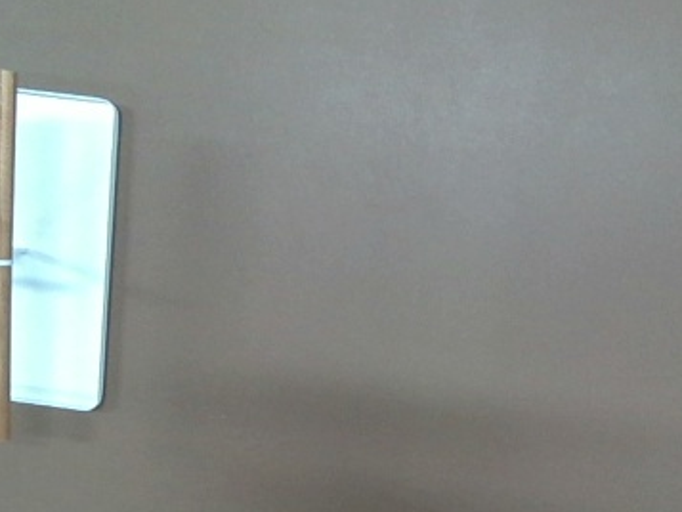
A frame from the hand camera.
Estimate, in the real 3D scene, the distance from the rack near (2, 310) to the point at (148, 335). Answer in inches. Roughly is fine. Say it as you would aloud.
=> five inches
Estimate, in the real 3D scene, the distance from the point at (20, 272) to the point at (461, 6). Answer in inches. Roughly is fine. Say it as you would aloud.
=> fifteen inches
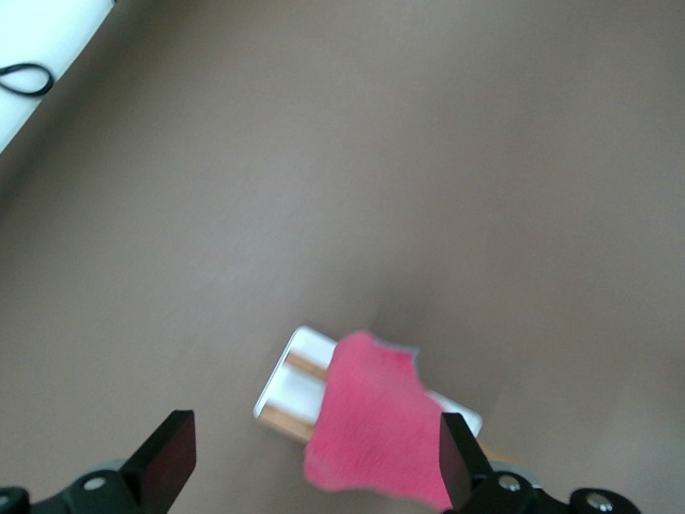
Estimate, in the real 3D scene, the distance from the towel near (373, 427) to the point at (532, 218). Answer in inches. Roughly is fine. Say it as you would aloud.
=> thirteen inches
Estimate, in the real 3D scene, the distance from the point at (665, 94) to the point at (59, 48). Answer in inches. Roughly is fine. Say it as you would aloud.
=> thirty inches
